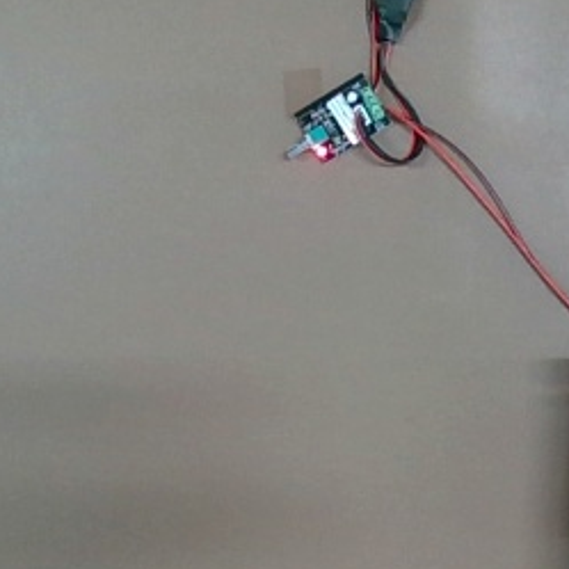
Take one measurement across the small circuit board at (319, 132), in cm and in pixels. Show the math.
True span ≈ 6.3 cm
Opposite edges: (289, 151), (377, 98)
Apparent span = √((377 − 289)² + (151 − 98)²) = 103 px
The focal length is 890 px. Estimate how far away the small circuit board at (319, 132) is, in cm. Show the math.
Depth = focal length × true span / apparent span = 890 × 6.3 / 103 = 54.4 cm
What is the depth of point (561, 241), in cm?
55.2
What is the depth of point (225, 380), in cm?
57.1
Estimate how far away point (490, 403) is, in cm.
56.7
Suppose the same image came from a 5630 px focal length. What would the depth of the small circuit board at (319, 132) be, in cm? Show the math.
Depth = focal length × true span / apparent span = 5630 × 6.3 / 103 = 344.4 cm
